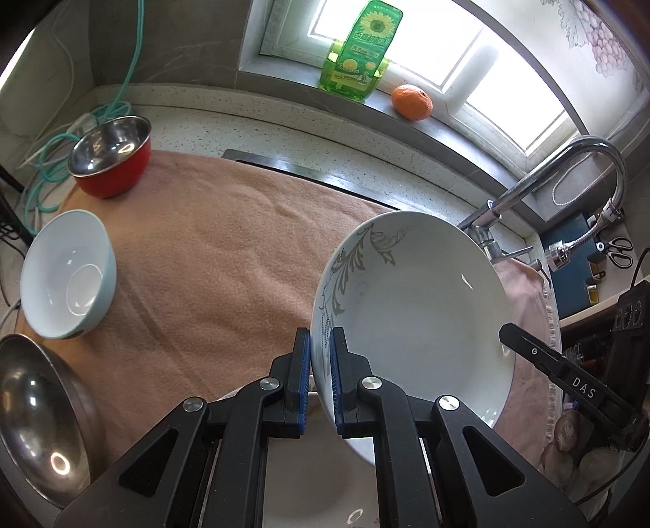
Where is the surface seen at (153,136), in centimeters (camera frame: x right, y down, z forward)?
(-27.0, -21.4, 29.4)

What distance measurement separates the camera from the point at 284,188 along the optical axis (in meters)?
0.28

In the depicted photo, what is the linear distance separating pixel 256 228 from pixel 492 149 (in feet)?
1.92

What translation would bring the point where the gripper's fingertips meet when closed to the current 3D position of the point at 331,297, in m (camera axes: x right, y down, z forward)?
(0.006, -0.019, 0.009)

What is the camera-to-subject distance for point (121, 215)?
0.20 m

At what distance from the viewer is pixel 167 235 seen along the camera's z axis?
8.29 inches

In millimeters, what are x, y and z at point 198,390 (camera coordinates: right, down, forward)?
(-101, 100, 171)

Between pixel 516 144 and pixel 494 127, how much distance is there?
4.09 inches

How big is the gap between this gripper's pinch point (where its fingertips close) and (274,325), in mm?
90

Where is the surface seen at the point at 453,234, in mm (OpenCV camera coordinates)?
(109, -28, 181)

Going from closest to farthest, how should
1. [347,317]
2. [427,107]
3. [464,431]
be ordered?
[464,431]
[347,317]
[427,107]

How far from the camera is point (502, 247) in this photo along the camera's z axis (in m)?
0.46

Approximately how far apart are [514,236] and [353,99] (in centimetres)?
52.2

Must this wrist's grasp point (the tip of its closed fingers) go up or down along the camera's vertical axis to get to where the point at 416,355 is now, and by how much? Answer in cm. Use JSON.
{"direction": "down", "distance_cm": 2.6}

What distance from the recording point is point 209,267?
21.3 cm

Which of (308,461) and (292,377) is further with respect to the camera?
(308,461)

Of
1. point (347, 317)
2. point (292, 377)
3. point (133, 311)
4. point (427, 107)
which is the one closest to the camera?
point (292, 377)

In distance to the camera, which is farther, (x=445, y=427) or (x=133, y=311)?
(x=133, y=311)

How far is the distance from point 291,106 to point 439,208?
12.65 inches

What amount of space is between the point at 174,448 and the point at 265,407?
3.3 cm

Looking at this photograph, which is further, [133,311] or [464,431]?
[133,311]

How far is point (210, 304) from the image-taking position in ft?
0.66

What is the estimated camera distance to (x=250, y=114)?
1.177ft

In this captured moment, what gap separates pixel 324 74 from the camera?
0.30 metres

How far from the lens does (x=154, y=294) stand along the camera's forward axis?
0.608 ft

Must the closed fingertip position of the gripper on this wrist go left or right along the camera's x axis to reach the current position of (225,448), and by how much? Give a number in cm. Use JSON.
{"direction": "left", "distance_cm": 2.4}

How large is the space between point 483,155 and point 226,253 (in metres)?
0.58
